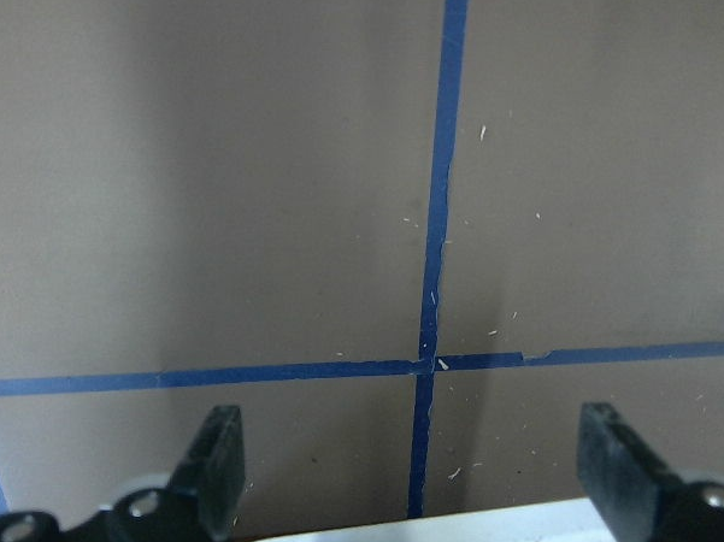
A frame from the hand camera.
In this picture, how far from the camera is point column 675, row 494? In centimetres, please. 10.3 cm from the camera.
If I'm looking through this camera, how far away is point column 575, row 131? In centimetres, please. The camera is 26.1 cm from point column 575, row 131.
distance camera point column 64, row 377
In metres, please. 0.287 m, roughly.
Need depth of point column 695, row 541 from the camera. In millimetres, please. 84 mm.
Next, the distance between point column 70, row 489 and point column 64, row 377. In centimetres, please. It's about 7.5 cm.
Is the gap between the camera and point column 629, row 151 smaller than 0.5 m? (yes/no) yes
